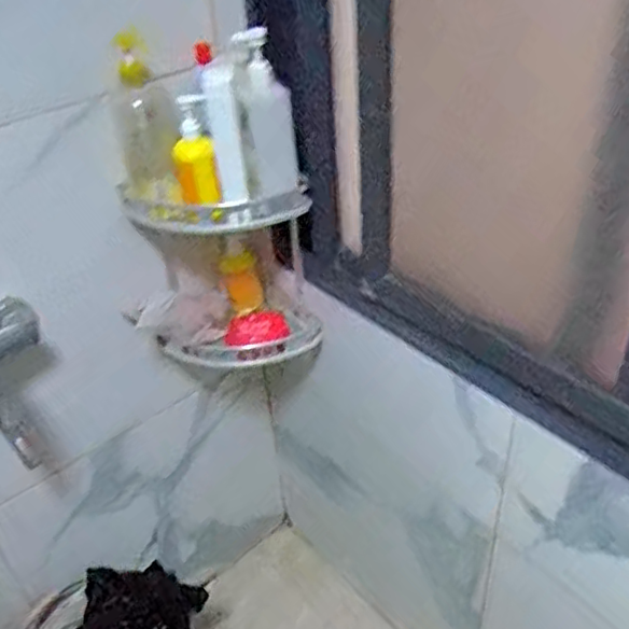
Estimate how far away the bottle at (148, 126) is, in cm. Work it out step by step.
Opposite edges: (130, 27), (161, 202)
Physical size: about 25.7 cm
Size in the image = sqrt((161 - 130)^2 + (202 - 27)^2) = 178 px
Focal length: about 670 px
Distance from the camera = focal length * physical size / size in the image = 670 * 25.7 / 178 = 96.7 cm
